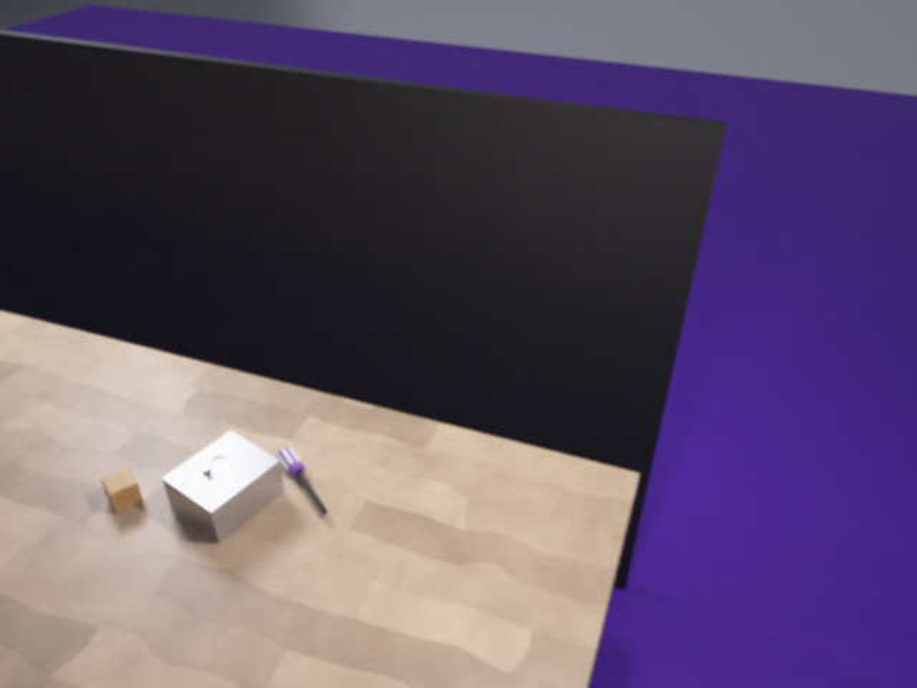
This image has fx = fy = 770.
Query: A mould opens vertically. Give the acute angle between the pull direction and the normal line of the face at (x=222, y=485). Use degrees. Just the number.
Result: 0
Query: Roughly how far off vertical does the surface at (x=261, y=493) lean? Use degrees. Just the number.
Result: 0
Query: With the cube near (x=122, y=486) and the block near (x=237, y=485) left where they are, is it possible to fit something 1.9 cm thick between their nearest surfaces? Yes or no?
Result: yes
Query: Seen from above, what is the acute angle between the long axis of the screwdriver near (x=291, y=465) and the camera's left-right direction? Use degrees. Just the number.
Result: 57
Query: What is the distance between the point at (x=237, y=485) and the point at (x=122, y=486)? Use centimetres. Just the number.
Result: 15.0
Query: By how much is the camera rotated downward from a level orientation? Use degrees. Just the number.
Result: 35
